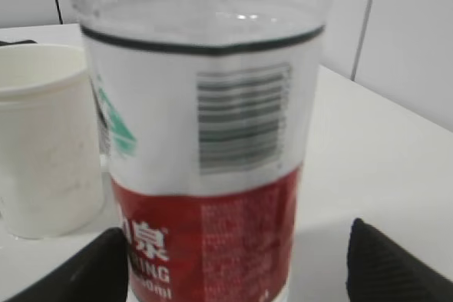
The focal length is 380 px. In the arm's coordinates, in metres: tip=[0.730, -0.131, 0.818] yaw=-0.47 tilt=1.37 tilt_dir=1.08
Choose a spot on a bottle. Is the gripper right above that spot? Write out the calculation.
Bottle: at (205, 82)
Where the gripper would land: (238, 249)
Gap right in the picture: about -0.013 m
Gap up in the picture: about -0.003 m
Picture right, in the arm's axes = (cos(yaw), sin(yaw)) = (cos(-0.47), sin(-0.47)) = (0.892, -0.453)
Picture up, in the arm's axes = (-sin(yaw), cos(yaw)) = (0.453, 0.892)
Move = gap right * picture right + gap up * picture up = -0.013 * (0.892, -0.453) + (-0.003) * (0.453, 0.892) = (-0.013, 0.003) m
Goal = tip + move = (0.730, -0.131) + (-0.013, 0.003) = (0.717, -0.128) m
Distance to move = sqrt((-0.013)^2 + 0.003^2) = 0.013 m
Lined up (within 0.02 m)? 0.013 < 0.02, so yes
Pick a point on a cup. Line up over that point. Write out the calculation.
Cup: at (34, 191)
Where the gripper would land: (238, 249)
Gap right in the picture: about -0.101 m
Gap up in the picture: about 0.075 m
Picture right, in the arm's axes = (cos(yaw), sin(yaw)) = (cos(-0.47), sin(-0.47)) = (0.892, -0.453)
Picture up, in the arm's axes = (-sin(yaw), cos(yaw)) = (0.453, 0.892)
Move = gap right * picture right + gap up * picture up = -0.101 * (0.892, -0.453) + 0.075 * (0.453, 0.892) = (-0.056, 0.113) m
Goal = tip + move = (0.730, -0.131) + (-0.056, 0.113) = (0.674, -0.018) m
Distance to move = sqrt((-0.056)^2 + 0.113^2) = 0.126 m
Already lined up (within 0.02 m)? 0.126 >= 0.02, so no
